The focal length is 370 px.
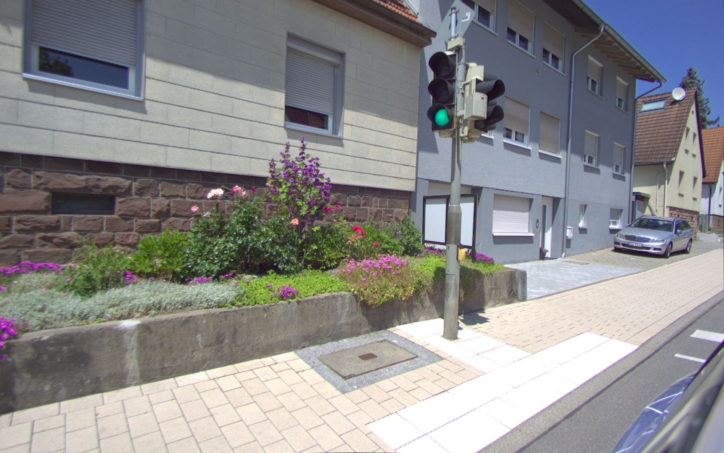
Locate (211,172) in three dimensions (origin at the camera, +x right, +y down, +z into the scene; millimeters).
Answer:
(-2204, -721, 5657)

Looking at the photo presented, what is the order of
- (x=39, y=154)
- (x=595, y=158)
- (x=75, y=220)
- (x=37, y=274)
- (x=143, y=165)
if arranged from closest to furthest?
(x=37, y=274) < (x=39, y=154) < (x=75, y=220) < (x=143, y=165) < (x=595, y=158)

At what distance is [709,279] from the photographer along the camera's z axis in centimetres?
939

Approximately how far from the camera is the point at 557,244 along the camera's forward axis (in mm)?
13192

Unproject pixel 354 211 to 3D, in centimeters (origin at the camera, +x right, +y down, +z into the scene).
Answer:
(-6, -19, 734)

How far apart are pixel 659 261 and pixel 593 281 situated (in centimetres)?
631

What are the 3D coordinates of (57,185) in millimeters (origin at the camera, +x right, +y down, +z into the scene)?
(-3625, -429, 4530)

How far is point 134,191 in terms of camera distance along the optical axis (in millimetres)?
5030

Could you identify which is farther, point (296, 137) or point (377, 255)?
point (296, 137)

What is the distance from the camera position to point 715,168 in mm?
30824

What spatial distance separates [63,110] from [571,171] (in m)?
14.3

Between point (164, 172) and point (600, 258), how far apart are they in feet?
44.5

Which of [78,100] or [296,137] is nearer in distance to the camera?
[78,100]

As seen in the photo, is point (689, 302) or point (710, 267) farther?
point (710, 267)

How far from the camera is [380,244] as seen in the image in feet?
18.6

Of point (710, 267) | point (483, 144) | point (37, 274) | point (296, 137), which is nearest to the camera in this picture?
point (37, 274)

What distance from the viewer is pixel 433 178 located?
8863 millimetres

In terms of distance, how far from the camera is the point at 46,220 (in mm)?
4446

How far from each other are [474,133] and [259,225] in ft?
8.93

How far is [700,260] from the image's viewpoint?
1326 cm

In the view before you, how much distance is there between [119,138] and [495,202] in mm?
9185

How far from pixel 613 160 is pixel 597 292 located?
11.1 metres

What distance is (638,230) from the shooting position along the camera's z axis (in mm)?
14397
